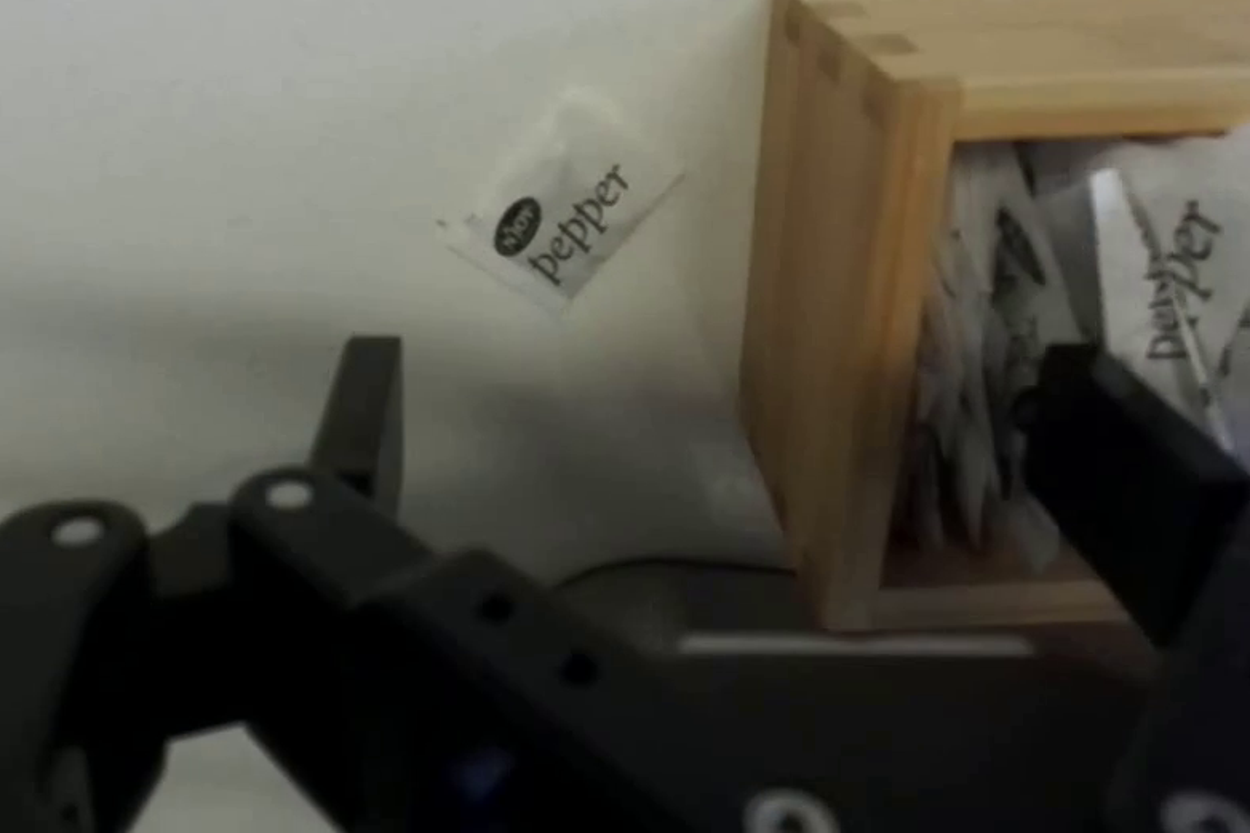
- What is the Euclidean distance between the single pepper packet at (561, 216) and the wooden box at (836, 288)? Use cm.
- ~6.1cm
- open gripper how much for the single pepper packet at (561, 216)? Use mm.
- ~38mm
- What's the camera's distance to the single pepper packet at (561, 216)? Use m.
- ~0.216m
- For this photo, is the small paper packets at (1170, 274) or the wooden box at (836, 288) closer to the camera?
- the small paper packets
